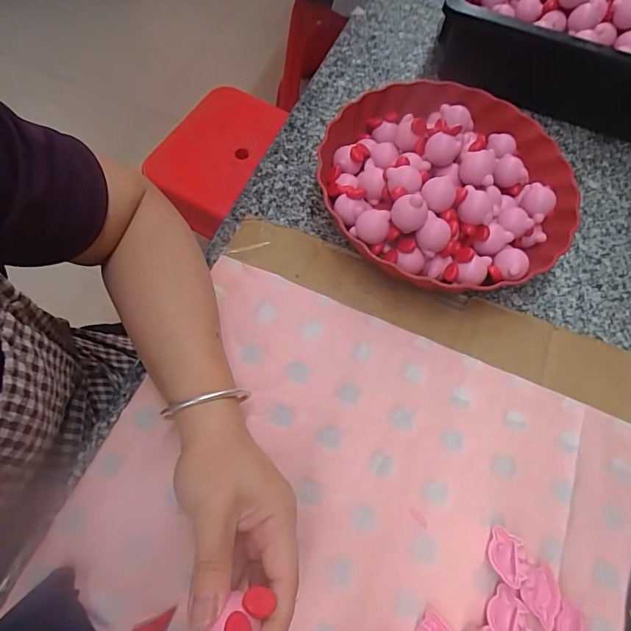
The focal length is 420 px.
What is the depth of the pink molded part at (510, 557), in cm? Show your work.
Opposite edges: (491, 533), (527, 578)
True size ≈ 4.1 cm
Size in pixels = √((527 − 491)² + (578 − 533)²) = 58 px
Distance = focal length × true size / size in pixels = 420 × 4.1 / 58 = 29.7 cm
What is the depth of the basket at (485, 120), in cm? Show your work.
Opposite edges: (318, 183), (576, 183)
True size ≈ 25.0 cm
Size in pixels = 576 − 318 = 258 px
Distance = focal length × true size / size in pixels = 420 × 25.0 / 258 = 40.7 cm
